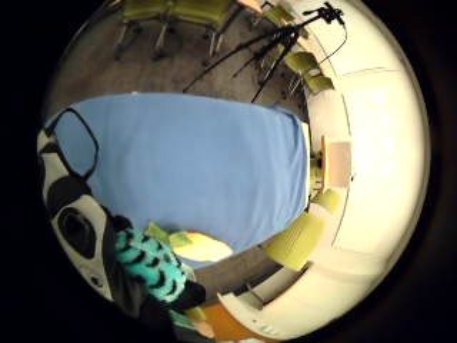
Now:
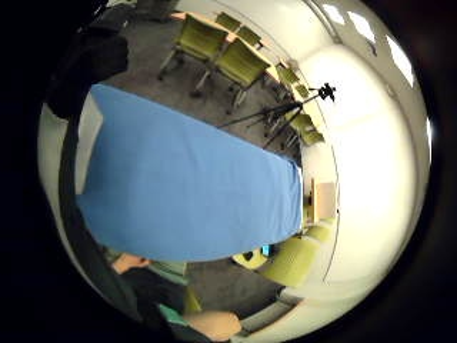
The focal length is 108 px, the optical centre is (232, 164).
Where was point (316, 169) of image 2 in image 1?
[326, 124]
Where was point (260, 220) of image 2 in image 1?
[232, 224]
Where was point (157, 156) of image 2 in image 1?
out of view
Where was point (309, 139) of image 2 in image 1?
[315, 85]
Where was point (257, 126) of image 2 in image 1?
[246, 72]
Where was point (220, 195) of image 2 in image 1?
[138, 207]
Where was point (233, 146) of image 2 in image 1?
[147, 110]
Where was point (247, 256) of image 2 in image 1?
hidden
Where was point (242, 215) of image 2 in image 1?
[190, 227]
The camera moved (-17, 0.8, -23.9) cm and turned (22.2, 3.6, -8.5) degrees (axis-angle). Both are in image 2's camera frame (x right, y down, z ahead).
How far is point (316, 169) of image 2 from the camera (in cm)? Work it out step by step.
Match in image 1: (326, 124)
Lens distortion: too large to triangulate
Depth ≈ 210.1 cm
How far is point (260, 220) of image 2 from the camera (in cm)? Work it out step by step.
Match in image 1: (232, 224)
Lens distortion: too large to triangulate
Depth ≈ 42.9 cm
